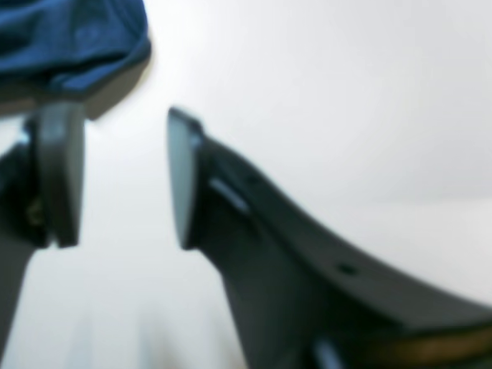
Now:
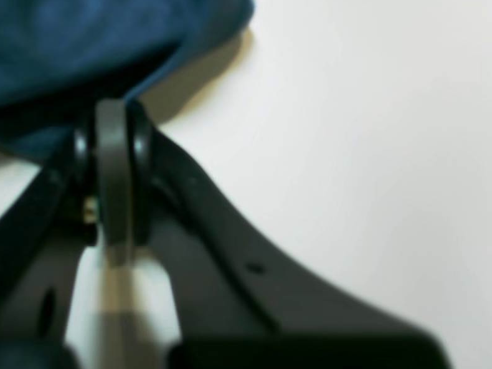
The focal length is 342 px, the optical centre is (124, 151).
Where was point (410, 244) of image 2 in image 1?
[245, 115]
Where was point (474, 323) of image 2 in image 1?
[275, 148]
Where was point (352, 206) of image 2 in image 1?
[220, 101]
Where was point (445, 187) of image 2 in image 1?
[257, 92]
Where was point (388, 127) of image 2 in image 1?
[233, 69]
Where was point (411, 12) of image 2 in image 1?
[238, 25]
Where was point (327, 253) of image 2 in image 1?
[211, 121]
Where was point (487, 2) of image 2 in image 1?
[267, 21]
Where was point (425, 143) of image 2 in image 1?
[248, 75]
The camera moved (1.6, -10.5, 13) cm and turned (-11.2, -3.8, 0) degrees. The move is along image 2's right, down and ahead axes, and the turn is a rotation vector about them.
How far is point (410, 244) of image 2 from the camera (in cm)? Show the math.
Match in image 1: (245, 115)
Lens distortion: small
Without the rotation = (245, 115) rotated by (11.2, 3.8, 0) degrees = (277, 43)
Shift in y = 43 - 244 = -201 px
Pixels from centre = 43 - 151 = -108 px
Depth = (focal length * move down - pixels from centre * move ahead) / shift = (342 * (-10.5) - (-108) * 13) / (-201) = (-3591 - (-1404)) / (-201) = -2187 / (-201) = 10.9 cm
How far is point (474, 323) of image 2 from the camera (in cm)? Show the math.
Match in image 1: (275, 148)
Lens distortion: too large to triangulate
Estimated depth ~ 10.6 cm
